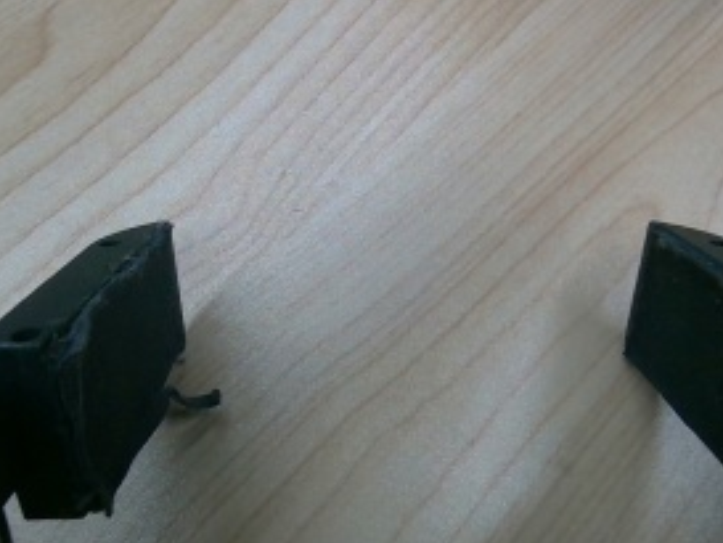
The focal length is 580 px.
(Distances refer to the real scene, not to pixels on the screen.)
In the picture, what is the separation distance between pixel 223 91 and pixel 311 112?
0.066ft

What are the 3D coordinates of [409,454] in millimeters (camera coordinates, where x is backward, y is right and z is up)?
(-94, 8, -30)

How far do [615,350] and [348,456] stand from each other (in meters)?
0.05

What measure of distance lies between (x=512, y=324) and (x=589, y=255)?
0.069ft

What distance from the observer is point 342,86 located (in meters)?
0.12

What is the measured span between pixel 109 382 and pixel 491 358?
0.06 m

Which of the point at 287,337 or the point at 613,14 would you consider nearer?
the point at 287,337

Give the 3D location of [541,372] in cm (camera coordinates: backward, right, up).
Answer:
(-9.9, 3.1, -1.7)

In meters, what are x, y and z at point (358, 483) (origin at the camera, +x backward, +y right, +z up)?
(-0.092, 0.000, -0.034)

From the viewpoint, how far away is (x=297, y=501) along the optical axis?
0.09 m

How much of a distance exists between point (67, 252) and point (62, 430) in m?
0.06

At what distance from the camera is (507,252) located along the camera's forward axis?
10.9 cm

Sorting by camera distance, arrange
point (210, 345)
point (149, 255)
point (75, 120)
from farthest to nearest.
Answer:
1. point (75, 120)
2. point (210, 345)
3. point (149, 255)

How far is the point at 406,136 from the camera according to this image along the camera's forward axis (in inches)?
4.72

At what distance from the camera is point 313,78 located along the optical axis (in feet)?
0.41

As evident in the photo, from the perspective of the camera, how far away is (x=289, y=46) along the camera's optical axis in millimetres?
130

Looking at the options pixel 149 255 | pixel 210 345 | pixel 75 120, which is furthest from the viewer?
pixel 75 120

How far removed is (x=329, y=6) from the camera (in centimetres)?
13.5

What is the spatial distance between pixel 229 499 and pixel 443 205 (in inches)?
2.57

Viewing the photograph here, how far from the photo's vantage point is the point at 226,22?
13.3 cm

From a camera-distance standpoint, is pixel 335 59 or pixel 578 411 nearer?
pixel 578 411

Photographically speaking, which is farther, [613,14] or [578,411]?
[613,14]

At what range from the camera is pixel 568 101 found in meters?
0.12
